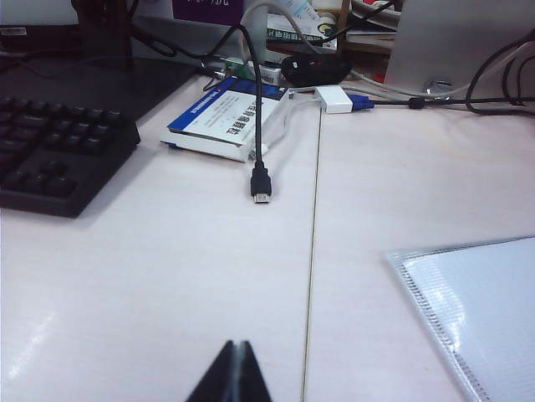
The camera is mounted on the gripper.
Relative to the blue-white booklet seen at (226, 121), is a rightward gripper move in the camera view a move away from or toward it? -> away from
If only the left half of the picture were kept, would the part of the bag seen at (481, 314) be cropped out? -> yes
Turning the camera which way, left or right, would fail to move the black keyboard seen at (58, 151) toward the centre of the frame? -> right
